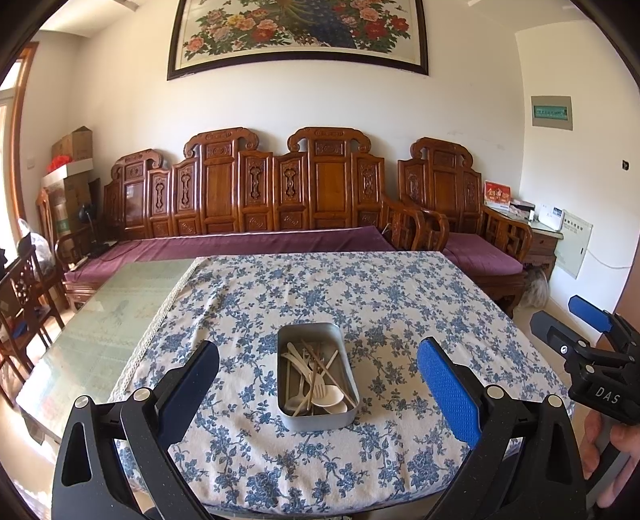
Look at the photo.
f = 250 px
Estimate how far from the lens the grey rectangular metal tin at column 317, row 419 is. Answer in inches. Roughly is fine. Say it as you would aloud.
Twelve inches.

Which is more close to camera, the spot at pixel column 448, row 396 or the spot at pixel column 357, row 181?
The spot at pixel column 448, row 396.

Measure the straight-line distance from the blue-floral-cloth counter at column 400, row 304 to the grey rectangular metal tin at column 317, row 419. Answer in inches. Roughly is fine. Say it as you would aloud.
Sixteen inches.

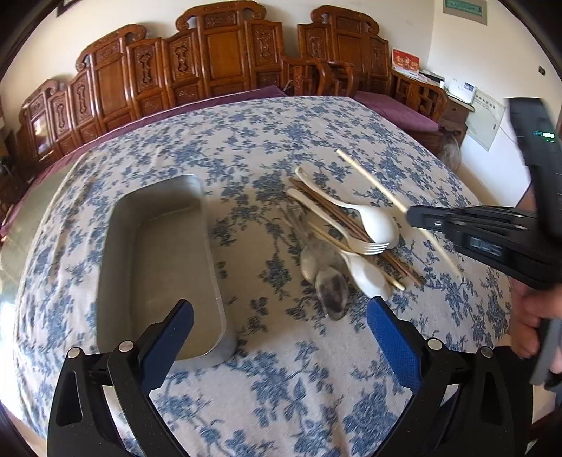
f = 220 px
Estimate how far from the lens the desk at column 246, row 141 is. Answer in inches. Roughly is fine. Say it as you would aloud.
Fifteen inches.

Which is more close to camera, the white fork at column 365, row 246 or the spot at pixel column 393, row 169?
The white fork at column 365, row 246.

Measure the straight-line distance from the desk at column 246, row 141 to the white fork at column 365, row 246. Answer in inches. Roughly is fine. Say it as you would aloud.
Twelve inches.

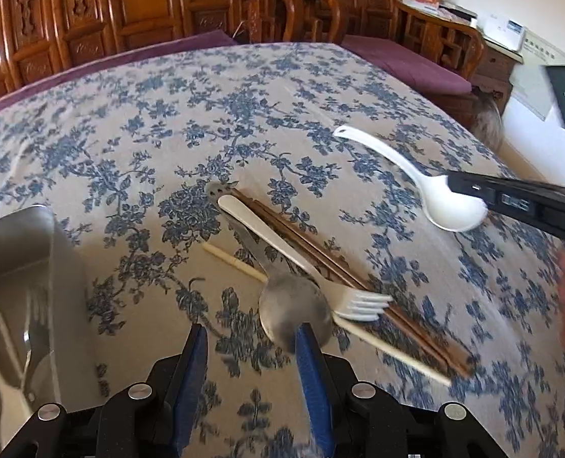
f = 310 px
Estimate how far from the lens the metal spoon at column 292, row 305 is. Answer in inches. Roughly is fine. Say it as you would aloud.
Seven inches.

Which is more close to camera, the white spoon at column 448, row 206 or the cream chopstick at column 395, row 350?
The cream chopstick.

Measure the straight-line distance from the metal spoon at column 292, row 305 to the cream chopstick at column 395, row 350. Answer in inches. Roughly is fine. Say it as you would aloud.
Three inches.

